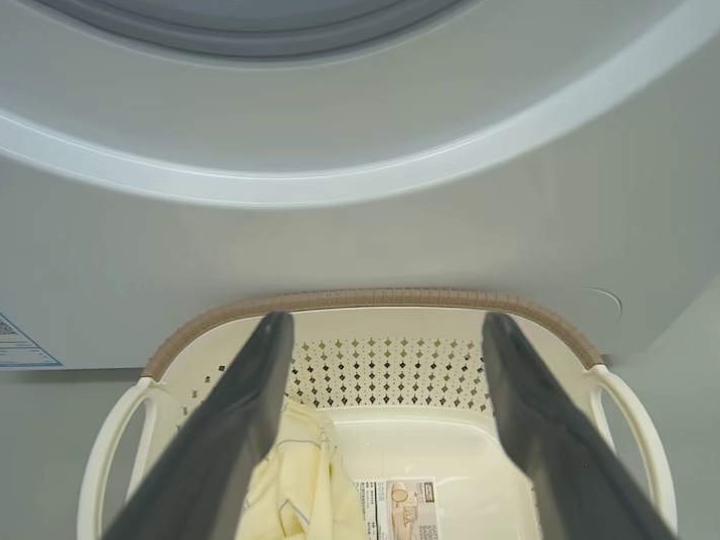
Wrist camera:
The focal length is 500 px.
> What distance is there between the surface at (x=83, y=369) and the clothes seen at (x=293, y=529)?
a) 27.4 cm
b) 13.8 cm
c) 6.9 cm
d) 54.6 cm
a
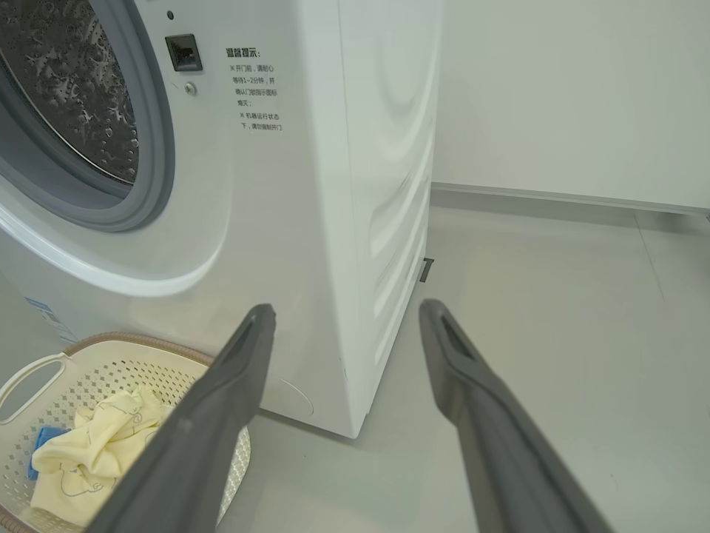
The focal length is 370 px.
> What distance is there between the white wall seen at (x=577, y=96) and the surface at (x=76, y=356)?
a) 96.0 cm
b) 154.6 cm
a
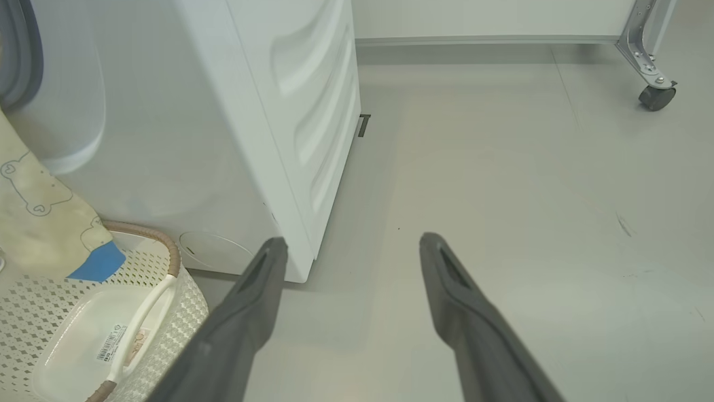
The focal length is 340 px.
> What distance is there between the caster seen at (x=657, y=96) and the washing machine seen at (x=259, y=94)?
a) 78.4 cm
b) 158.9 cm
a
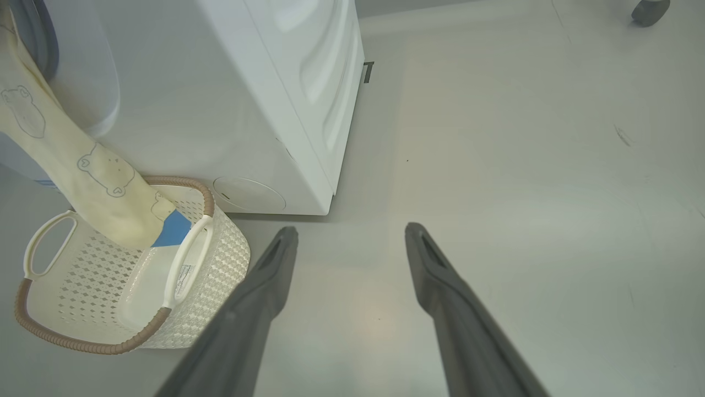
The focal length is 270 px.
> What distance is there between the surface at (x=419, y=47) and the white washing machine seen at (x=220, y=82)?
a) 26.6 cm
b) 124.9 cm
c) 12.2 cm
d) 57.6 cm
d
